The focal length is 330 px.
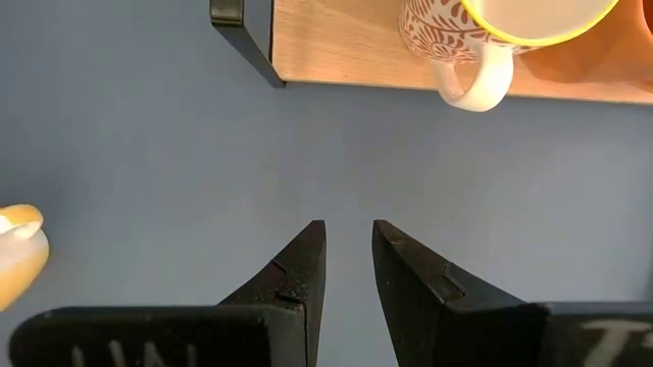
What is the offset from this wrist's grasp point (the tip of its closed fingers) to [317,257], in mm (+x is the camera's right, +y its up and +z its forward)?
(-12, 1, -31)

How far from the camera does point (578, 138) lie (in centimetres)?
31.2

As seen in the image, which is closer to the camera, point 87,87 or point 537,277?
point 87,87

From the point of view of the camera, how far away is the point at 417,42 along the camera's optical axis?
209 mm

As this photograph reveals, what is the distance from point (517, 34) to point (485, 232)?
21.5cm

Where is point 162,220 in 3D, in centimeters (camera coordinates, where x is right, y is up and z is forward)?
(-14.5, -3.2, 29.5)

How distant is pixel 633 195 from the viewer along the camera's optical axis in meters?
0.329

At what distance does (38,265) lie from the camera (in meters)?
0.273

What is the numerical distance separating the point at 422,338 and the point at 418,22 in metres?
0.173

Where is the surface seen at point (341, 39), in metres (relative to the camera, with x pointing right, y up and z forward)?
(0.012, 0.107, 0.242)

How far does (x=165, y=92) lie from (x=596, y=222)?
42.8 centimetres

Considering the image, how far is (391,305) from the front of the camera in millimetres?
90

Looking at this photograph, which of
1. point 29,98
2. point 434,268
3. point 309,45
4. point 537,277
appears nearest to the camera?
point 434,268

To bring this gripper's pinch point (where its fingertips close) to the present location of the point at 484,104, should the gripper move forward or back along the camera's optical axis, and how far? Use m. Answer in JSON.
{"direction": "forward", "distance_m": 0.054}

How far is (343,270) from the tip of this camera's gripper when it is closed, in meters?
0.217

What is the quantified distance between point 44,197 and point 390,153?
30.6 centimetres

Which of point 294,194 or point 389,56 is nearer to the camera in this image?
point 389,56

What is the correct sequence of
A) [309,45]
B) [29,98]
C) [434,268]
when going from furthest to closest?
1. [29,98]
2. [309,45]
3. [434,268]

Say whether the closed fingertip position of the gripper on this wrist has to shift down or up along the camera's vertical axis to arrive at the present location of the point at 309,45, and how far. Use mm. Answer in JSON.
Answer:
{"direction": "up", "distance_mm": 120}

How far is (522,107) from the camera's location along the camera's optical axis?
303mm

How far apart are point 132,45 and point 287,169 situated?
16.3cm

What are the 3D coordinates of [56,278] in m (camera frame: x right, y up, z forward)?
(-0.242, -0.085, 0.296)

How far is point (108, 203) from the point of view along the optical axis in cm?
28.9

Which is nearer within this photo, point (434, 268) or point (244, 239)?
point (434, 268)

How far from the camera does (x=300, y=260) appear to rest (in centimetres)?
7.5

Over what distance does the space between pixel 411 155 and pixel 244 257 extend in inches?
7.10

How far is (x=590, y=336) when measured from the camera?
36 mm
